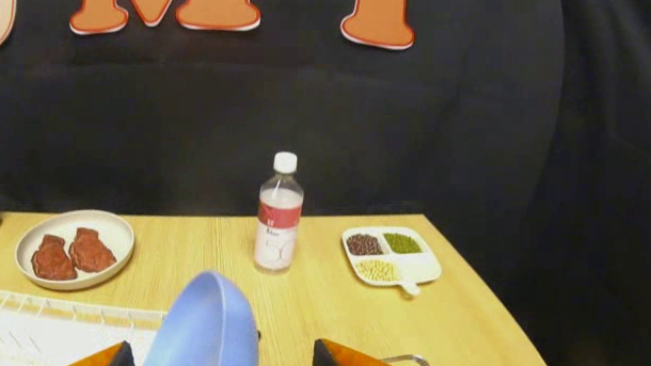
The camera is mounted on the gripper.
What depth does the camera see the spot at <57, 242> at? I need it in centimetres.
Approximately 41.8 cm.

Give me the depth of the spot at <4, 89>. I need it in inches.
18.1 in or so.

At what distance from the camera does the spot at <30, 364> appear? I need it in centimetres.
Its depth is about 22.1 cm.

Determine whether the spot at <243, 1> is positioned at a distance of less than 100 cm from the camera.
yes

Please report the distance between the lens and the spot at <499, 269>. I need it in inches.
The spot at <499, 269> sits about 35.8 in away.

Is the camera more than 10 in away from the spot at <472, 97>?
yes

